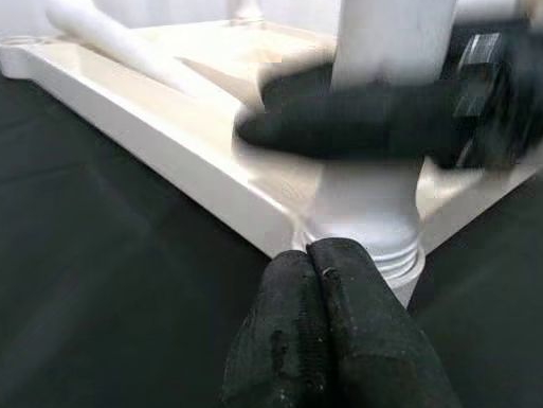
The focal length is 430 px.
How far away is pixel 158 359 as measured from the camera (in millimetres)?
180

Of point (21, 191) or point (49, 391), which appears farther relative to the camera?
point (21, 191)

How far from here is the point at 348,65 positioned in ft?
0.428

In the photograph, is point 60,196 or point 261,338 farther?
point 60,196

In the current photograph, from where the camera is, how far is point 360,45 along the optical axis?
12.6 cm

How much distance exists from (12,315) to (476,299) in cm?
22.5

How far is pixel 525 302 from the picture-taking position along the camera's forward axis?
0.223 metres

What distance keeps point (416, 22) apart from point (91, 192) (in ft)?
0.749

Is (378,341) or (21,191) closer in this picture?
(378,341)

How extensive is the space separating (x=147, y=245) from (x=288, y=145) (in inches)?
5.41

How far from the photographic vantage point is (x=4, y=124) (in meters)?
0.359

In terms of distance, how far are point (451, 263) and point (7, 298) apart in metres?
0.228

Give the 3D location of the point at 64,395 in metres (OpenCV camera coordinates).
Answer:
(-0.079, 0.073, 0.166)

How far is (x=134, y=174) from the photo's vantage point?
11.82 inches

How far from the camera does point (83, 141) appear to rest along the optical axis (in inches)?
13.47

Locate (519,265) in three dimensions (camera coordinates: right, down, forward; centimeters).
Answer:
(14.4, 3.6, 24.8)

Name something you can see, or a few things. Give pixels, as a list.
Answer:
- loose leg [112,35]

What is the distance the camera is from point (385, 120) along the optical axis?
11.8 centimetres
